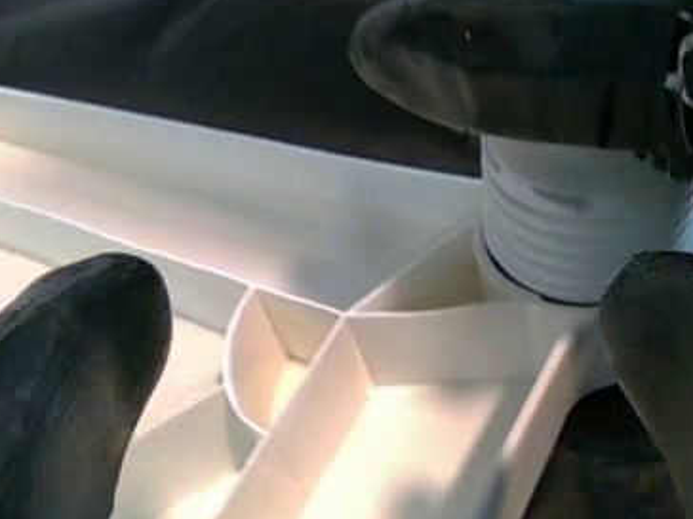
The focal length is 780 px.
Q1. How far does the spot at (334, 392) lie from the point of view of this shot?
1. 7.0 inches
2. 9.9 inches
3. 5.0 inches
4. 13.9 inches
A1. 1.

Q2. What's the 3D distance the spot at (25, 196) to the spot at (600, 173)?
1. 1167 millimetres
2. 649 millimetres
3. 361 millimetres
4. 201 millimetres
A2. 4.

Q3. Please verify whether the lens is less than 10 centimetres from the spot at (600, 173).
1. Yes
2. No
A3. 2.

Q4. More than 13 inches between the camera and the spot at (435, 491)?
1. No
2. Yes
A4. 1.

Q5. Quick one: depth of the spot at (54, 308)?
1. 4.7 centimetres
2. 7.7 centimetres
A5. 2.

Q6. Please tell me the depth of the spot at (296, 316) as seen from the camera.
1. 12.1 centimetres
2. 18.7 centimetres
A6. 2.

